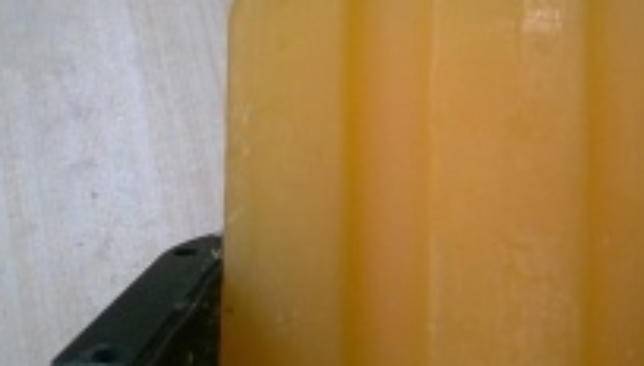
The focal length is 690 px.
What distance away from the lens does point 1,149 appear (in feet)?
0.64

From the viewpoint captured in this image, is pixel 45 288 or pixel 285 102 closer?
pixel 285 102

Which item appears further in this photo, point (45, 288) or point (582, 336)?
point (45, 288)

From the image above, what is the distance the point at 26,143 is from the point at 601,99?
15.8 centimetres

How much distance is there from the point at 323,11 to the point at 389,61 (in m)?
0.01

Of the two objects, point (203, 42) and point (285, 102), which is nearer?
point (285, 102)

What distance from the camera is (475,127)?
3.17 inches

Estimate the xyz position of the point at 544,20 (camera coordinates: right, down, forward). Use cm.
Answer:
(2.7, -2.0, 8.1)

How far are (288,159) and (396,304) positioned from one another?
0.071ft

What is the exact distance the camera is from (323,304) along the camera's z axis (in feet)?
0.27

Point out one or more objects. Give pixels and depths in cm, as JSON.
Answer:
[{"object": "ridged yellow soap bar", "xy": [497, 235], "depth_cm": 7.9}]

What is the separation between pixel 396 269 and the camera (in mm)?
81

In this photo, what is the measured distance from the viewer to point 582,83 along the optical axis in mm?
80

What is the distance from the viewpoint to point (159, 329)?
7.3 cm

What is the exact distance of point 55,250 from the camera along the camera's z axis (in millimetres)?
188

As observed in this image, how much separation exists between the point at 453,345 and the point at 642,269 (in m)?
0.02

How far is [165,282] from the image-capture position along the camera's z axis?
85 mm

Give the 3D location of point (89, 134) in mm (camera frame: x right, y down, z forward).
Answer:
(-60, -13, 192)
